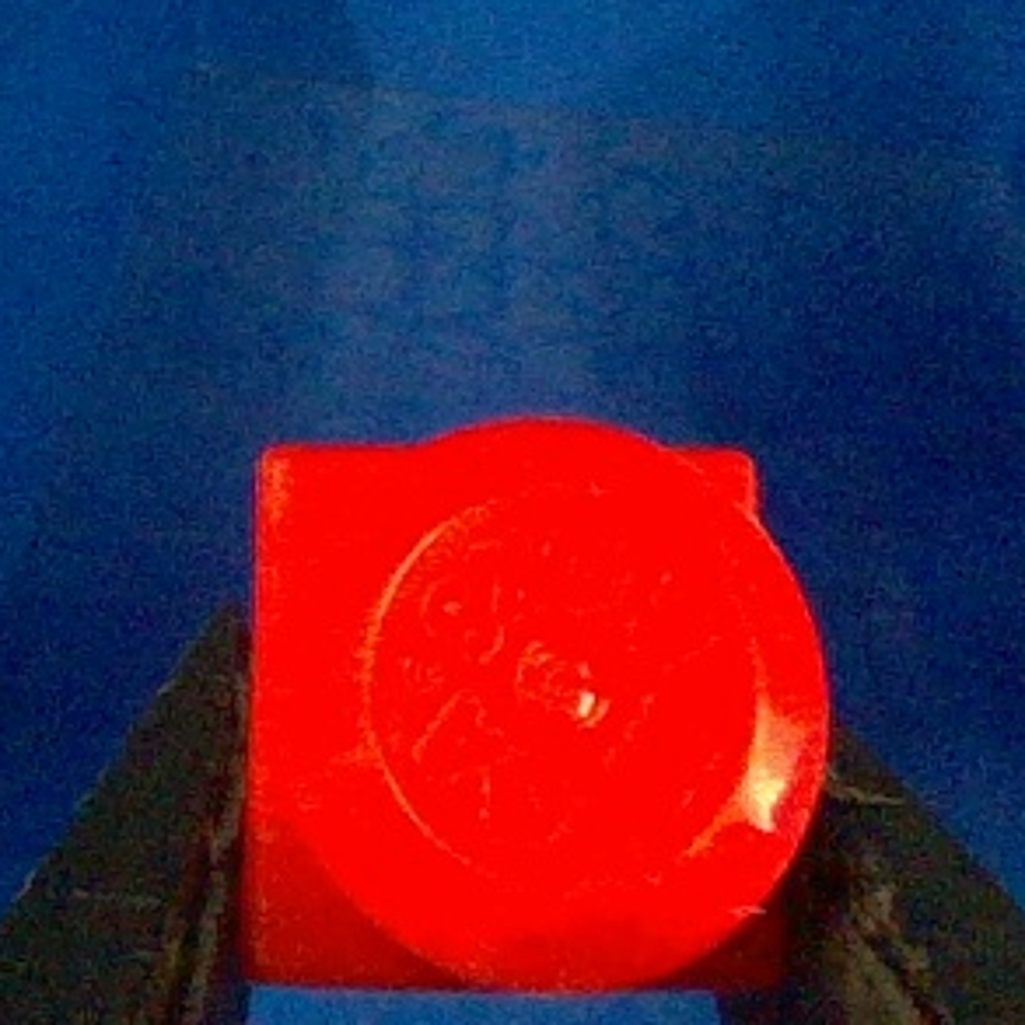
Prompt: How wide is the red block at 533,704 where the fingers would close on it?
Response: 3.1 cm

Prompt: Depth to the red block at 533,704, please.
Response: 7.3 cm

